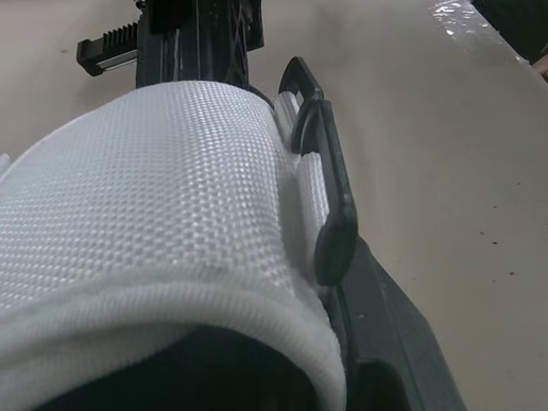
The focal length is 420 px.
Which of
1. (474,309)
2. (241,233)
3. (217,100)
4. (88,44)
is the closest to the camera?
(241,233)

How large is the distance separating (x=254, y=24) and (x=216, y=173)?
0.417ft

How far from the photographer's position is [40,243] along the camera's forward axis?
0.061 metres

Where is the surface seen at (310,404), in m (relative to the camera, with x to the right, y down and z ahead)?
(0.005, 0.029, 0.059)

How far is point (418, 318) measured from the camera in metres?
0.064

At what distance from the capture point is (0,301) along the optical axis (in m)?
0.058

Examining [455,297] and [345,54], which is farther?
[345,54]

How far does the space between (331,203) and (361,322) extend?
0.018 meters

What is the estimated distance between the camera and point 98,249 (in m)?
0.056

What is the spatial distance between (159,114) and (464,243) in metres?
0.106

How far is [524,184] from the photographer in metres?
0.154

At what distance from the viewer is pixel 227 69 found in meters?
0.128

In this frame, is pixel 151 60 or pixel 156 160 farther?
pixel 151 60

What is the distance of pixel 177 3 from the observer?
14.1cm

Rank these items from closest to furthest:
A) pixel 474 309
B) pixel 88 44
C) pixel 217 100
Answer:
pixel 217 100, pixel 474 309, pixel 88 44

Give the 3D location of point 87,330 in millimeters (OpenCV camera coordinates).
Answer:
(-24, 16, 53)

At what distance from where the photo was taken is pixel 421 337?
0.200 feet

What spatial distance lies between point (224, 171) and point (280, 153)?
1.8cm

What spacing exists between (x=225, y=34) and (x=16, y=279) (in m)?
0.102

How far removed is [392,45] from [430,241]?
145 mm

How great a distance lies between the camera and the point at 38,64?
247 mm

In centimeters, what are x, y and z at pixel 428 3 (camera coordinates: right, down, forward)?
(10.2, -13.3, 27.7)

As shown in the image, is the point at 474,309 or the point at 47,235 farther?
the point at 474,309
